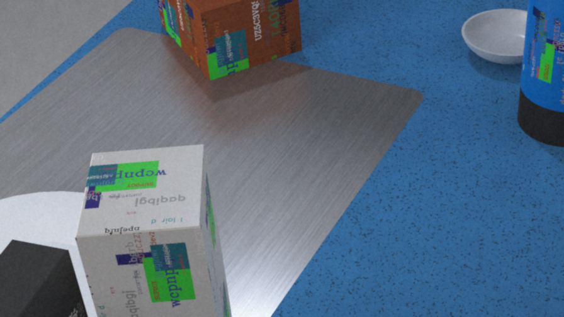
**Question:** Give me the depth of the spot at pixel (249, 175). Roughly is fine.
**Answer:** The spot at pixel (249, 175) is at a depth of 89 cm.

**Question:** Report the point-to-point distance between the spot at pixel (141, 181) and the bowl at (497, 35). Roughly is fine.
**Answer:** The direct distance between the spot at pixel (141, 181) and the bowl at (497, 35) works out to 62 cm.

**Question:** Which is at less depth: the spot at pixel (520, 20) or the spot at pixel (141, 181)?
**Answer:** The spot at pixel (520, 20) and the spot at pixel (141, 181) differ in depth, and the closer of them is the spot at pixel (141, 181).

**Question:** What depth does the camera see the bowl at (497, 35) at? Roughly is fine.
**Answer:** In camera coordinates, the bowl at (497, 35) has a depth of 104 cm.

